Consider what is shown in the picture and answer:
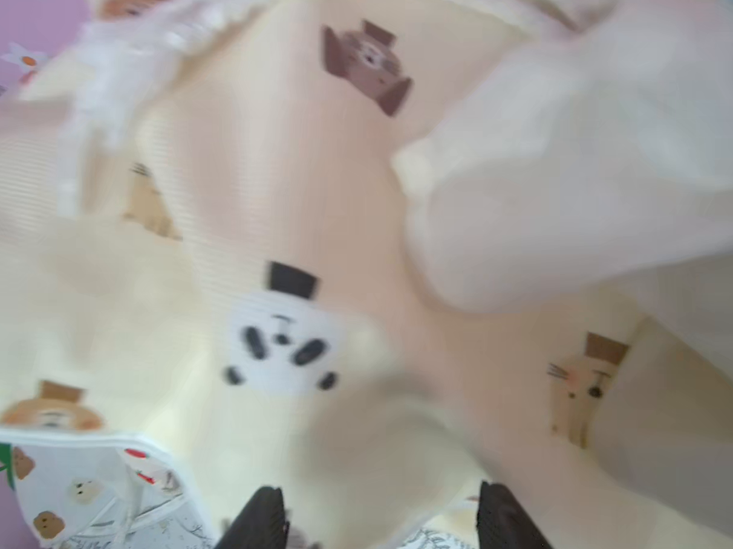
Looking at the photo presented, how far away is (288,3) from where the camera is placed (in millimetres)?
118

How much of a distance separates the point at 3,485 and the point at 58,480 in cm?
26.5

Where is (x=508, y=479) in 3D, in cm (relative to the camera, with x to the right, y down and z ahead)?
(3.7, 5.0, 10.4)

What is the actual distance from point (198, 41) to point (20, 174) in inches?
2.74

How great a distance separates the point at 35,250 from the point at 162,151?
0.061 metres

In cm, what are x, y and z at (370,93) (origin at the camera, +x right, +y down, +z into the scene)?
(0.1, -4.9, 12.0)

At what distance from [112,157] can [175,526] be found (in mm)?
452

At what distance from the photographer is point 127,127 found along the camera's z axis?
12.2cm

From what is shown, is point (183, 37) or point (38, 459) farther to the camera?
point (38, 459)

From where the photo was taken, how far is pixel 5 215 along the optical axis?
0.131 metres

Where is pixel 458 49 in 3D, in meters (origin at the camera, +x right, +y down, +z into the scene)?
(0.027, -0.061, 0.120)

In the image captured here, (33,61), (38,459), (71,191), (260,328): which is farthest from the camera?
(33,61)

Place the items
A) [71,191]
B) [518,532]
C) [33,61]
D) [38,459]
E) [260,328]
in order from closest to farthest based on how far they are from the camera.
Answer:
[518,532] < [260,328] < [71,191] < [38,459] < [33,61]

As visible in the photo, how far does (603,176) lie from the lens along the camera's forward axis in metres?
0.096

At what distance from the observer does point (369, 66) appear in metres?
0.121

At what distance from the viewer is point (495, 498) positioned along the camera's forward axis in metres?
0.085

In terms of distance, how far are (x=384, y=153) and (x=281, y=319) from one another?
0.054 metres

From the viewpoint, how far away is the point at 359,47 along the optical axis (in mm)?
120

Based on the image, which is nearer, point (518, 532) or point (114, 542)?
point (518, 532)

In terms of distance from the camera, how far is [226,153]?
0.365ft

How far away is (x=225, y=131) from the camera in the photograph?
113 millimetres

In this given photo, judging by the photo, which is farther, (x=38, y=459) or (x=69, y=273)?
(x=38, y=459)

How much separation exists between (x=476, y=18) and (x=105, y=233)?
0.131 meters
